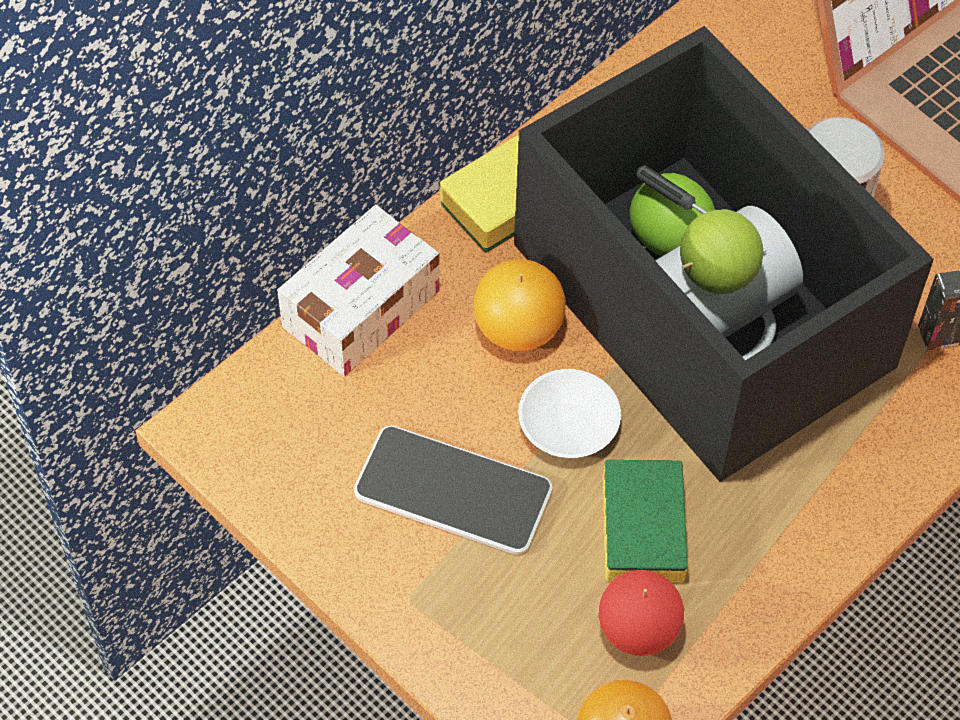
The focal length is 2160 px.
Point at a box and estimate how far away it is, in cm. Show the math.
Position in the image: (359, 290)
Edge pixels: (301, 341), (417, 237)
Apparent size = √((417 - 301)² + (341 - 237)²) = 156 px
True size ≈ 13.7 cm
Depth = focal length · true size / apparent size = 2160 · 13.7 / 156 = 189.7 cm
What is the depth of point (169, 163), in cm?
200.1
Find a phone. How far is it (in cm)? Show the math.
Position in the image: (453, 489)
Edge pixels: (367, 459), (540, 519)
Apparent size = √((540 - 367)² + (519 - 459)²) = 183 px
True size ≈ 15.7 cm
Depth = focal length · true size / apparent size = 2160 · 15.7 / 183 = 185.3 cm
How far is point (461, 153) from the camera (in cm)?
243.2
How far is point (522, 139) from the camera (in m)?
1.82
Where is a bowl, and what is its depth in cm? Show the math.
Position in the image: (569, 413)
Edge pixels: (519, 413), (620, 413)
Apparent size = 620 - 519 = 101 px
True size ≈ 8.7 cm
Depth = focal length · true size / apparent size = 2160 · 8.7 / 101 = 186.1 cm
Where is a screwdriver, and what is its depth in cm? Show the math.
Position in the image: (668, 189)
Edge pixels: (638, 170), (705, 212)
Apparent size = √((705 - 638)² + (212 - 170)²) = 79 px
True size ≈ 7.1 cm
Depth = focal length · true size / apparent size = 2160 · 7.1 / 79 = 194.1 cm
